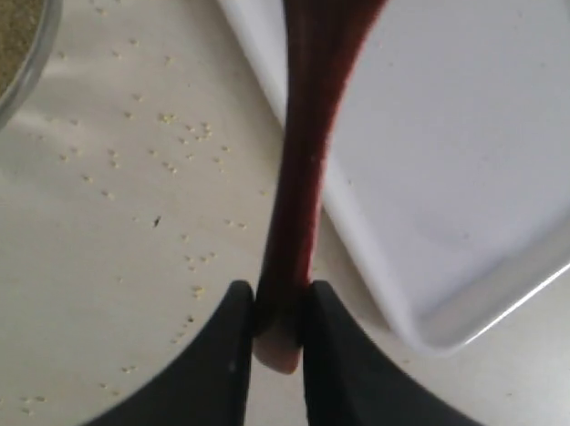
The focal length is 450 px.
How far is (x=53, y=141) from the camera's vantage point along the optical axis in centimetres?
17.8

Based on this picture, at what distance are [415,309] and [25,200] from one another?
7.45 inches

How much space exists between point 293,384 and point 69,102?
6.49 inches

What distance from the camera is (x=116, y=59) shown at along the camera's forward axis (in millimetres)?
180

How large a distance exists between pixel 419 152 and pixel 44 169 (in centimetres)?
17.1

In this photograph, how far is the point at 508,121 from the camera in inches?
9.51

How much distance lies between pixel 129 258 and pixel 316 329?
12.5 cm

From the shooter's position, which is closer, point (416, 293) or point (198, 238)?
point (198, 238)

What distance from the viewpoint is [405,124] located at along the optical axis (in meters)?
0.223

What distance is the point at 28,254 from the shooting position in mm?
183

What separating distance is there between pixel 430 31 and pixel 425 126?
4.6 cm

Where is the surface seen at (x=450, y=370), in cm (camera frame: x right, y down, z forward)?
(9.1, 8.7, 25.5)

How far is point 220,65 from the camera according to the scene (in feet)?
0.631

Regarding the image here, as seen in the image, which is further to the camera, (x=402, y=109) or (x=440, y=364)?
(x=440, y=364)

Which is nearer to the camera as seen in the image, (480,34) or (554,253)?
(480,34)

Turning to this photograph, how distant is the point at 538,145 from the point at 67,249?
244mm

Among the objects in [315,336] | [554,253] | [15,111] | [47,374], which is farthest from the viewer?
[554,253]

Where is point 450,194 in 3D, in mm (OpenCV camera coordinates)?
(87, -10, 237)

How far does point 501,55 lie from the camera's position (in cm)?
23.4

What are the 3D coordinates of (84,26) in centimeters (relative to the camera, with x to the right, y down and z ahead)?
(-7.8, -7.3, 17.4)

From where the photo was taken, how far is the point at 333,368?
0.258ft

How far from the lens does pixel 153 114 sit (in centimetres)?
18.8

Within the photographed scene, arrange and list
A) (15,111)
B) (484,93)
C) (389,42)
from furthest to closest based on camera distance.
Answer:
(484,93) > (389,42) > (15,111)
